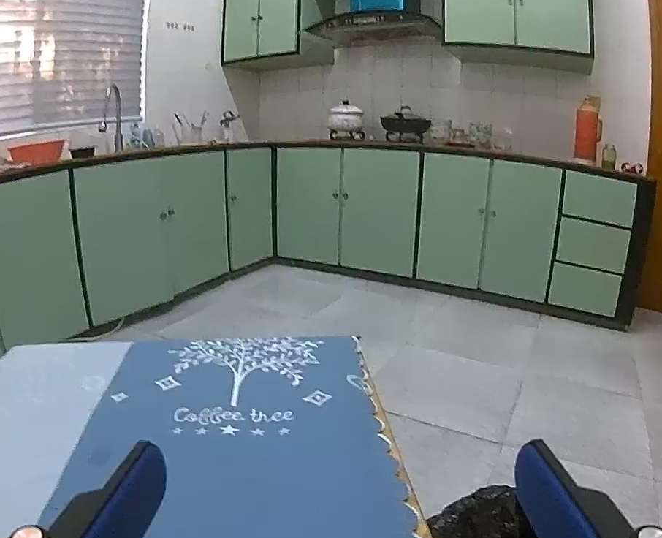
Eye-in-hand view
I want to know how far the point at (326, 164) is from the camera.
About 2.60 meters.
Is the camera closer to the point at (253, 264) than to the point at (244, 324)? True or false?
False.
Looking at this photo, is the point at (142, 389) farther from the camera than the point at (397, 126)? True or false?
False.
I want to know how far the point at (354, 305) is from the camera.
About 2.26 meters.
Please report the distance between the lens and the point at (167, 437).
About 0.42 meters.
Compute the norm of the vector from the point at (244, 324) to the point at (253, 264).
About 0.92 meters.
